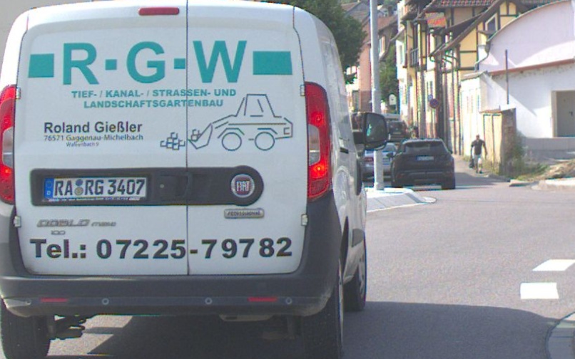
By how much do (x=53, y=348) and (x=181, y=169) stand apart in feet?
4.03

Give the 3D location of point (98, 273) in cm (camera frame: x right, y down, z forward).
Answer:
(-91, 45, 1169)

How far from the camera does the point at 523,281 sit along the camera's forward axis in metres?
18.3

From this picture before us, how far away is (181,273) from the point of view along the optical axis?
1167 centimetres

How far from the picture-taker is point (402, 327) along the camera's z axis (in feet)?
47.6

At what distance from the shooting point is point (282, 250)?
1159 centimetres

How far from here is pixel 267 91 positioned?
11.6 meters

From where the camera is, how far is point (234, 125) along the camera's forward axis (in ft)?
38.2

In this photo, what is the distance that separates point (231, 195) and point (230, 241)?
22cm

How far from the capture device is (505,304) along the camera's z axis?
16246 mm

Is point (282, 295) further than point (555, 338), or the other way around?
point (555, 338)

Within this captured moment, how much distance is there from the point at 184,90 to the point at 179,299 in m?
0.99

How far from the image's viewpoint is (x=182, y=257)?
1163cm

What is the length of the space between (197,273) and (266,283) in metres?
0.33

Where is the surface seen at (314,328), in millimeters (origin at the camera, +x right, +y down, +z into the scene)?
(133, 728, 12063)

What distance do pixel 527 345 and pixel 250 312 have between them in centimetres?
243

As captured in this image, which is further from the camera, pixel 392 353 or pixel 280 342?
pixel 392 353

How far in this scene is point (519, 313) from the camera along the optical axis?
15.5 meters

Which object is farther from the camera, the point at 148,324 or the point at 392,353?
the point at 392,353

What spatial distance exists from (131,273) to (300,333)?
951mm

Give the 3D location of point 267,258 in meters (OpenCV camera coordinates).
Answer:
(-0.10, 0.37, 11.66)
